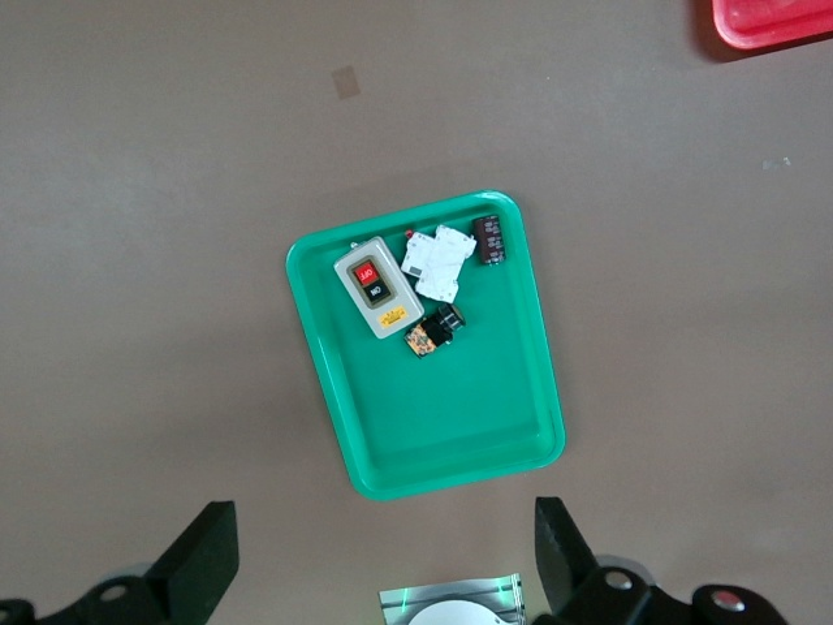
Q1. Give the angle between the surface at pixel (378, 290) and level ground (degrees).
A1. 5

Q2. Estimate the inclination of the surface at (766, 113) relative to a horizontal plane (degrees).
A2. 0

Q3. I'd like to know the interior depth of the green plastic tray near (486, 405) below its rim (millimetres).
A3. 24

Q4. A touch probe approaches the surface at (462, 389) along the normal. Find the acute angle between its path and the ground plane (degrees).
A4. 90

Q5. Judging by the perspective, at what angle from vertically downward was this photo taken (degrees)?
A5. 13

